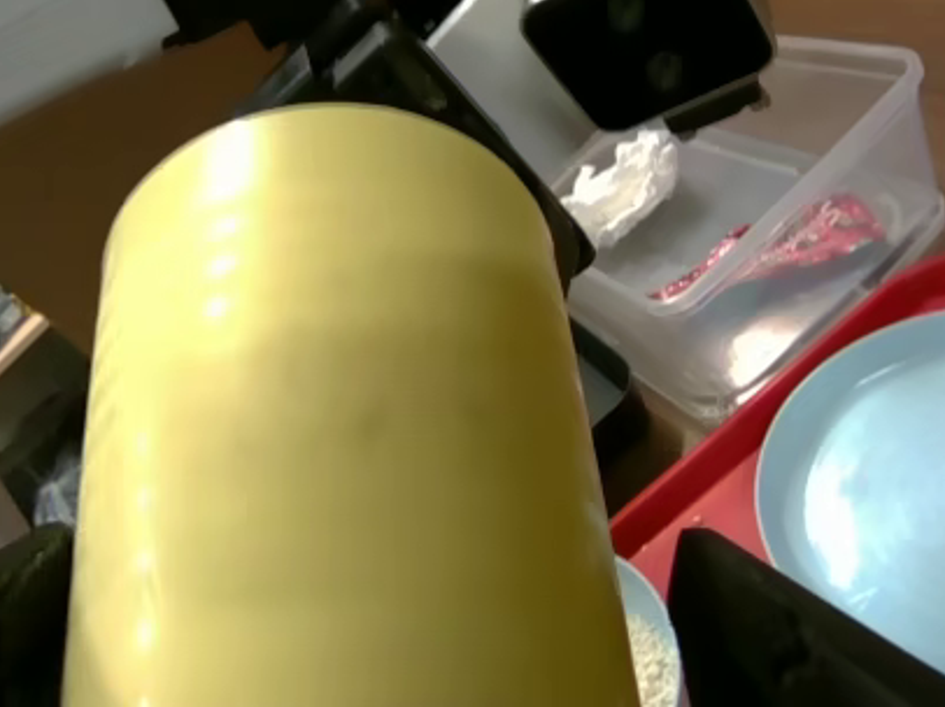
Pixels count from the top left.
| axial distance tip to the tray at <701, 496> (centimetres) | 24.7 |
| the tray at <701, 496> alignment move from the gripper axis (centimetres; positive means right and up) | +17.1, -19.6 |
